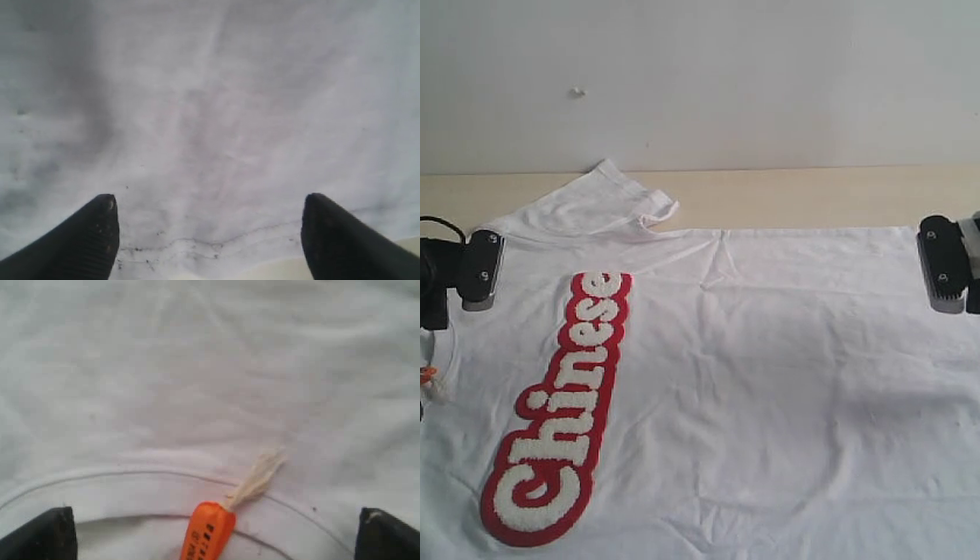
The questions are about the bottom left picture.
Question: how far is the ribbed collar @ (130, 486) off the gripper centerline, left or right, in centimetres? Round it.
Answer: Left by 4 centimetres.

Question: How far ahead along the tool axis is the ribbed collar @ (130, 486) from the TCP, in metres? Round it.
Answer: 0.03 metres.

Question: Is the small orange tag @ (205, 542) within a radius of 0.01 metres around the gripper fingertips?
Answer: No.

